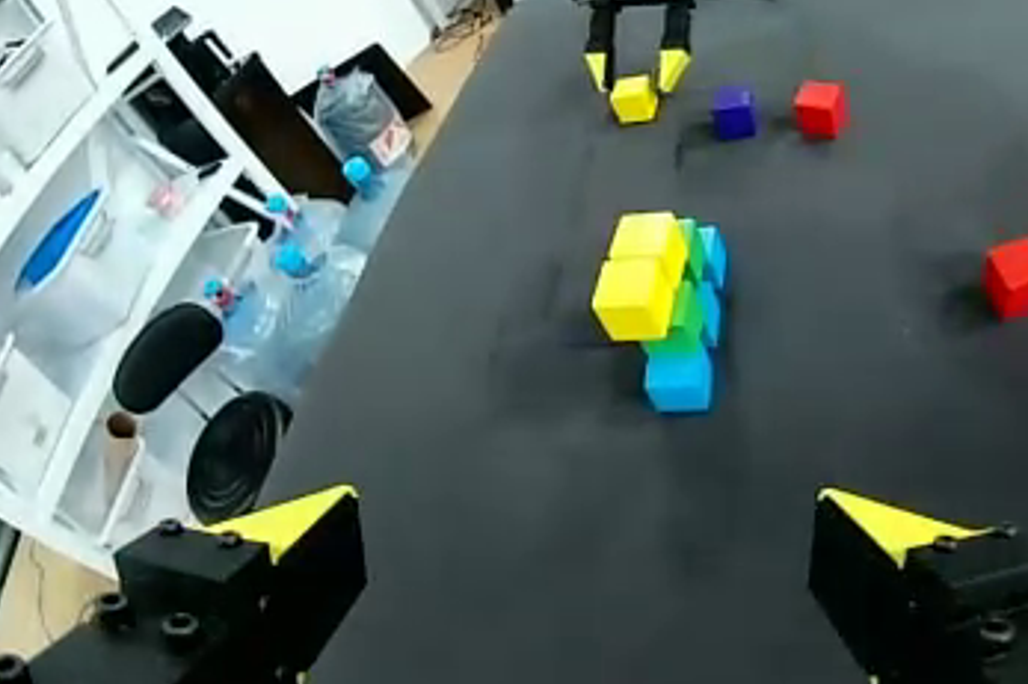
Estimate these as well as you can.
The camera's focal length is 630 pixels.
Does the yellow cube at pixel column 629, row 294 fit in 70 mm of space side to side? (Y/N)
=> Y
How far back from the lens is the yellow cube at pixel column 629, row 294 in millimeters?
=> About 305 mm
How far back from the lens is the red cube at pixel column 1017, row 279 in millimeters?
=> About 278 mm
